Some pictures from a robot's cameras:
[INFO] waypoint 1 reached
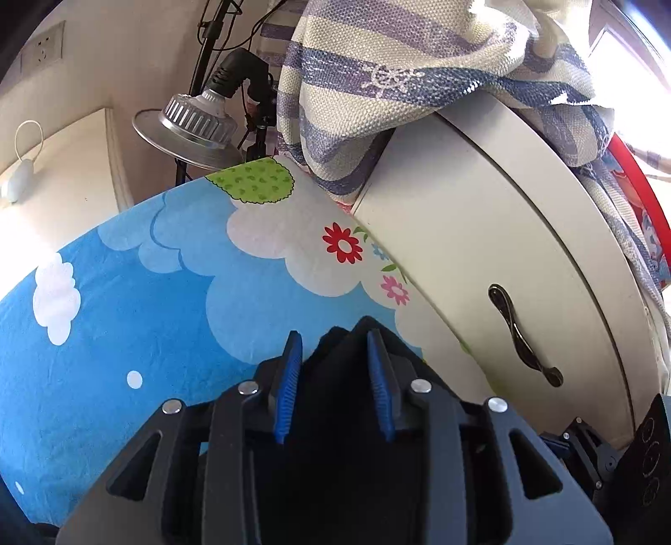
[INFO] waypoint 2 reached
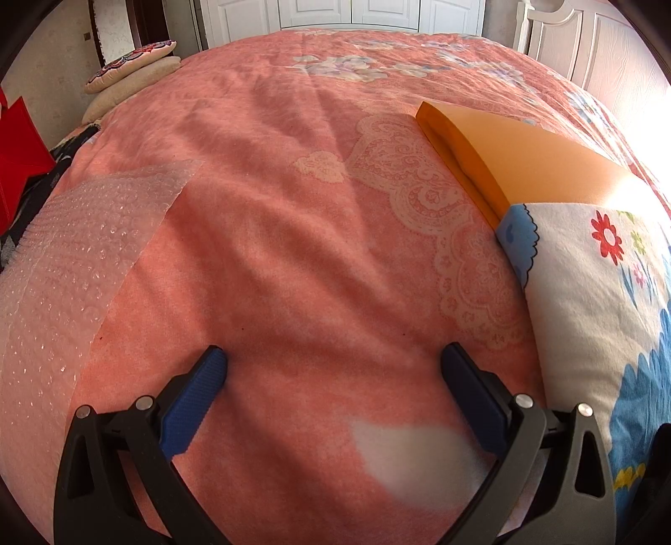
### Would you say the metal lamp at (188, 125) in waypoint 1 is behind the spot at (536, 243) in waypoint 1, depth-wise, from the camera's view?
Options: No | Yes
Yes

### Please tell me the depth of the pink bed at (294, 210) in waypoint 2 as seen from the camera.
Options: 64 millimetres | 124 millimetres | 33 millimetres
124 millimetres

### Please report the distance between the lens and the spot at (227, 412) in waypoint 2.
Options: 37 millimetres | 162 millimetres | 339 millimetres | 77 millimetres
77 millimetres

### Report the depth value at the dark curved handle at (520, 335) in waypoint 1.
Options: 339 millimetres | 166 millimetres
166 millimetres

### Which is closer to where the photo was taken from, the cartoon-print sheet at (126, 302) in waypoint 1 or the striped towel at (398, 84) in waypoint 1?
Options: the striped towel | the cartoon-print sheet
the striped towel

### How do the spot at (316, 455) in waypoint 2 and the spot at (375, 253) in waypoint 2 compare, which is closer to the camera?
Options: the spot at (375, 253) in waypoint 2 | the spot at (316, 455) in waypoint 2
the spot at (316, 455) in waypoint 2

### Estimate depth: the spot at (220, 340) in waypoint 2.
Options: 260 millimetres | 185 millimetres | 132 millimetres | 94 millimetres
94 millimetres

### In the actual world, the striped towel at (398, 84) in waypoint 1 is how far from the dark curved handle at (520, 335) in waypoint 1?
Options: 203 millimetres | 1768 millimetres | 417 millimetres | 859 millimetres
203 millimetres

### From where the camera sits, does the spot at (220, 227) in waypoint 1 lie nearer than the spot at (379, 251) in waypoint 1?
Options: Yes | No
Yes

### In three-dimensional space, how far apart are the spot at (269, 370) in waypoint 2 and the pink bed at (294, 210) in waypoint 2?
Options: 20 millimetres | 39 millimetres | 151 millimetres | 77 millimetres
77 millimetres

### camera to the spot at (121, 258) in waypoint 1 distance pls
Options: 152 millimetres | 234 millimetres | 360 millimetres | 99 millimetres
152 millimetres

